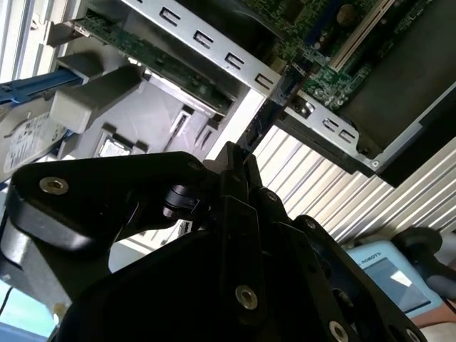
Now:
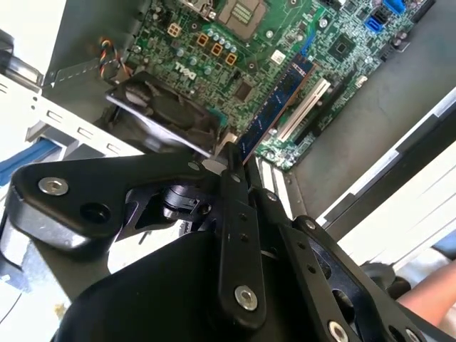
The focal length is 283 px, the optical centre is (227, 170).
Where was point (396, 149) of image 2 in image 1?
out of view
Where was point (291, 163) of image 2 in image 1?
[342, 101]
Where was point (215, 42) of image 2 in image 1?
out of view
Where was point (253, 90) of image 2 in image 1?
[305, 9]
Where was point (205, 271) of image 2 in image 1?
on the gripper
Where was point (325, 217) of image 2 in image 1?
[420, 122]
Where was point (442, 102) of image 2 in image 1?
out of view
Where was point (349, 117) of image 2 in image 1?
[418, 36]
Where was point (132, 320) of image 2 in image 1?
on the gripper
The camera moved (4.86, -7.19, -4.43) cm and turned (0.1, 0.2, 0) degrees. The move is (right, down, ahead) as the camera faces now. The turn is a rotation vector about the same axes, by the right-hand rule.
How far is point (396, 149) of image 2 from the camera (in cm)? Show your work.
Match in image 1: out of view, so can't triangulate
Estimated depth ≈ 20.1 cm
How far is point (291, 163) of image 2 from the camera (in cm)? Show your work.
Match in image 1: (342, 101)
Lens distortion: small
Corrected for the turn = (342, 101) rotated by (-0.1, -0.2, 0) degrees = (341, 102)
Disparity in y = 102 - 163 = -61 px
Pixels from centre = 102 - 170 = -68 px
Depth = (focal length × move down - pixels from centre × move ahead) / disparity = (283 × (-7.19) - (-68) × (-4.43)) / (-61) = (-2034.77 - 301.24) / (-61) = -2336.01 / (-61) = 38.3 cm
